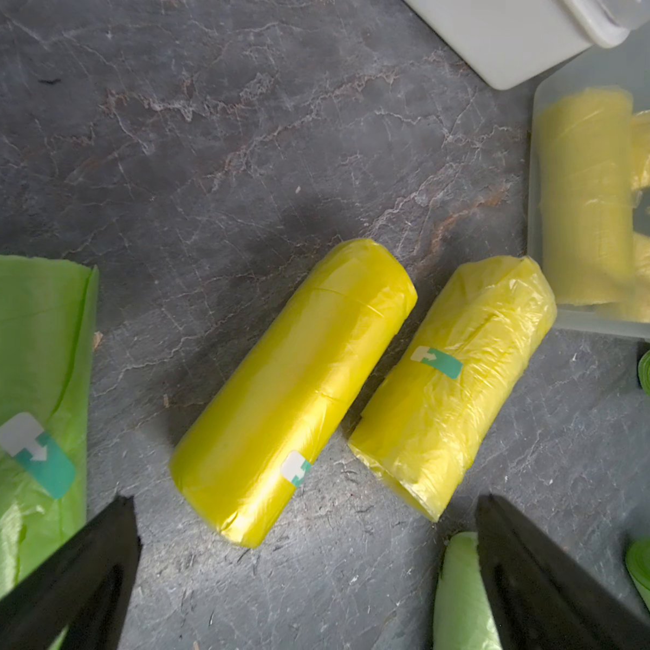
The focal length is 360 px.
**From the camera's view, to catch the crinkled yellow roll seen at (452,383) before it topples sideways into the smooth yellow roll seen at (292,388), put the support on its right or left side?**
Left.

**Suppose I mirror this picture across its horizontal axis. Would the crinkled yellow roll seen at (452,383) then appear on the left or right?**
Right.

